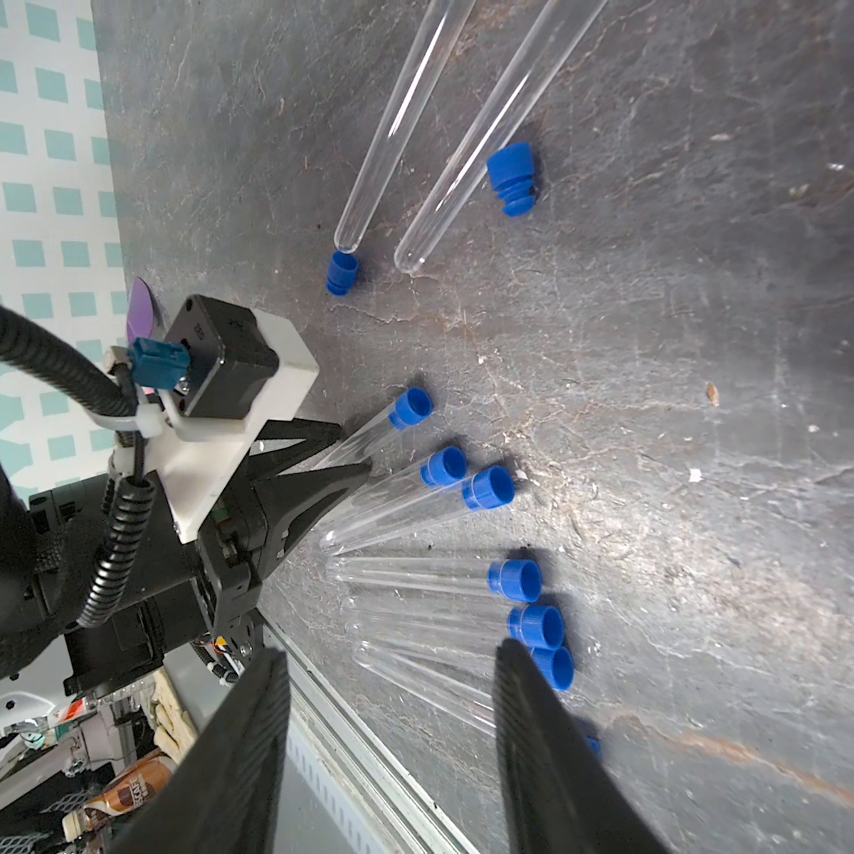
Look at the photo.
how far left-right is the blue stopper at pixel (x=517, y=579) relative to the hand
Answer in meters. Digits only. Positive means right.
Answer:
0.053
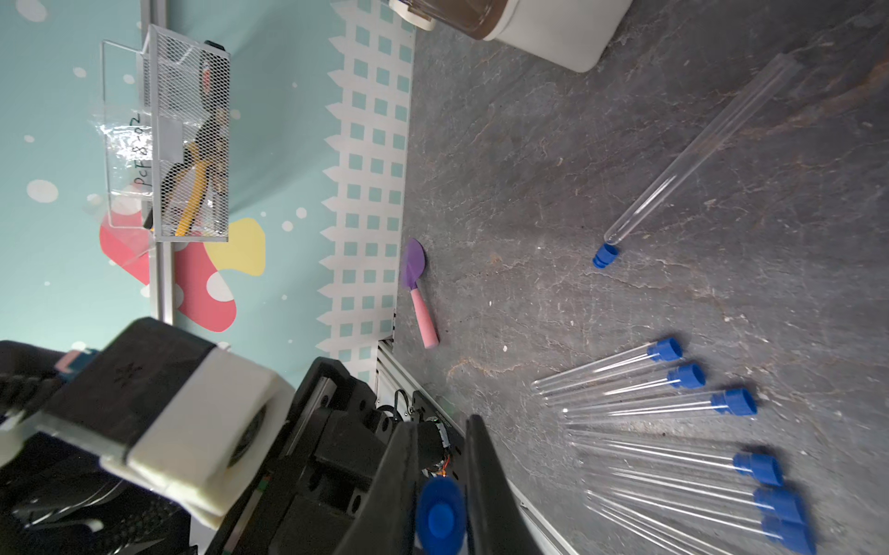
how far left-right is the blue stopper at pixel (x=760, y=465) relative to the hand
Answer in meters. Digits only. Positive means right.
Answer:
0.204
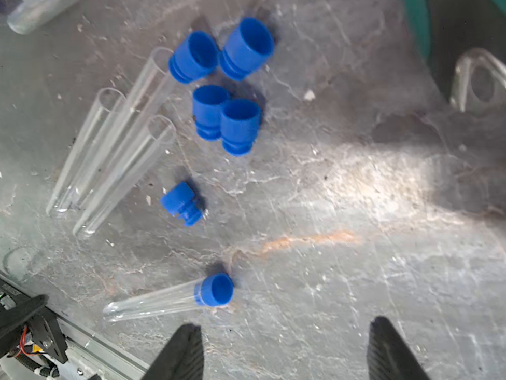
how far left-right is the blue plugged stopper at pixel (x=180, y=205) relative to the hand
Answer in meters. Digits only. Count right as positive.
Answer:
-0.053
